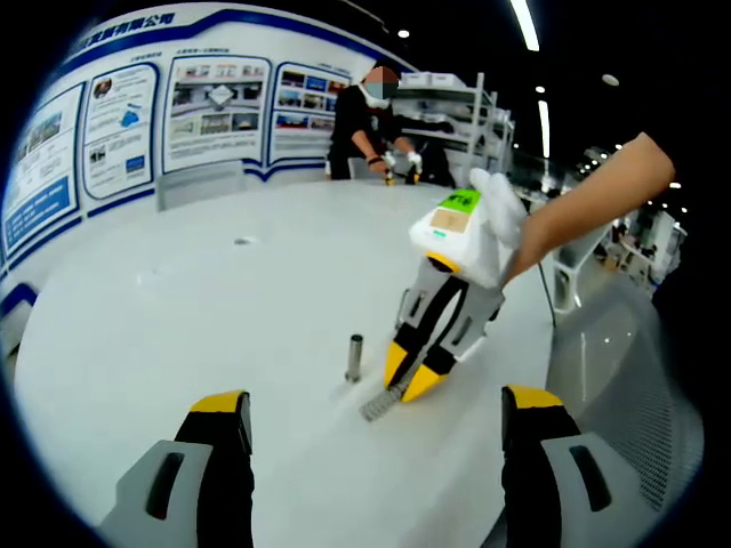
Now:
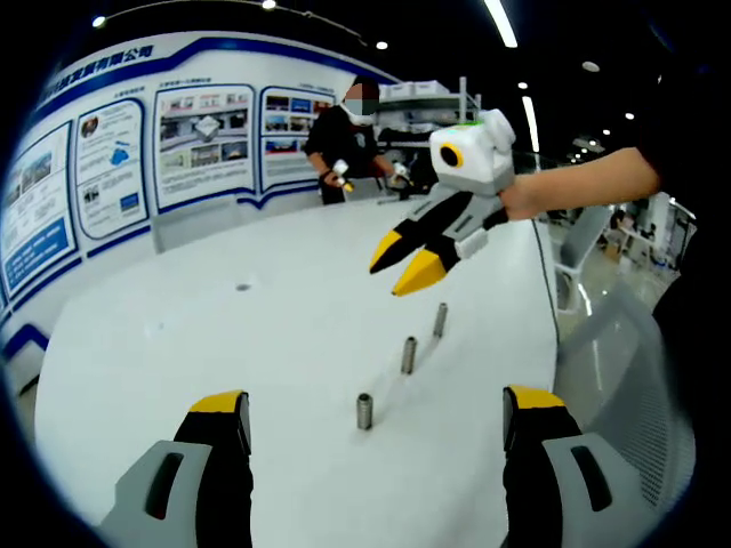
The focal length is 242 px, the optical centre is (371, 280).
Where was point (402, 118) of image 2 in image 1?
[416, 106]
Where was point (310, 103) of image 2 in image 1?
[325, 82]
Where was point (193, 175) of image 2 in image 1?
[201, 142]
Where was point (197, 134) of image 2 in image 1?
[209, 102]
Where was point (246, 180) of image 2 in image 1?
[253, 152]
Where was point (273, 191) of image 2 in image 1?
[279, 165]
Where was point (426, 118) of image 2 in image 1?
[440, 109]
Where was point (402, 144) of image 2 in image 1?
[414, 131]
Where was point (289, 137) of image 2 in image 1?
[301, 113]
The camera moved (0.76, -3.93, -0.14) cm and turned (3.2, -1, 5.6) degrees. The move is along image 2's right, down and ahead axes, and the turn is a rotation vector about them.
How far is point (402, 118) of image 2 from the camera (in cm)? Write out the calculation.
Match in image 1: (416, 106)
Lens distortion: too large to triangulate
Depth by eye ≈ 310.0 cm
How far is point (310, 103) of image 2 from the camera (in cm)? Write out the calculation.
Match in image 1: (325, 82)
Lens distortion: too large to triangulate
Depth by eye ≈ 201.6 cm
